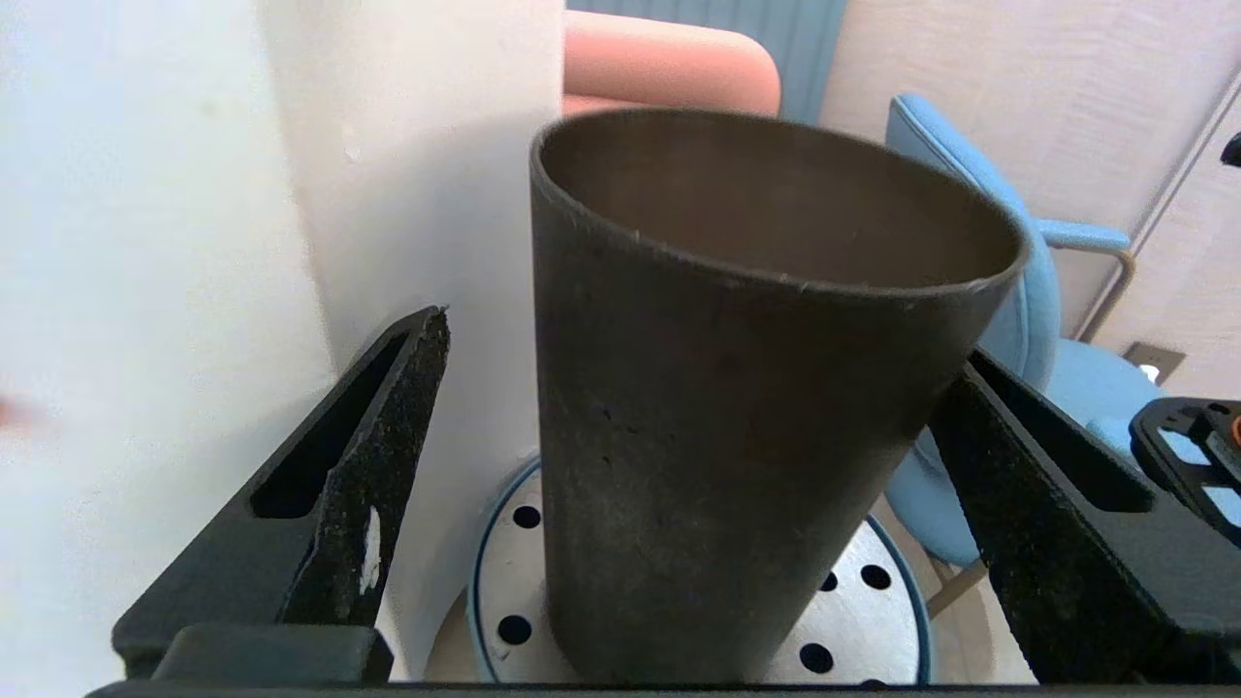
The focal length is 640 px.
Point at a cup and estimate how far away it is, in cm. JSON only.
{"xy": [737, 417], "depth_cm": 8.9}
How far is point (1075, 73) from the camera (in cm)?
93.1
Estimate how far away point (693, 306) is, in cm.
8.0
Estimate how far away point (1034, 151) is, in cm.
100.0
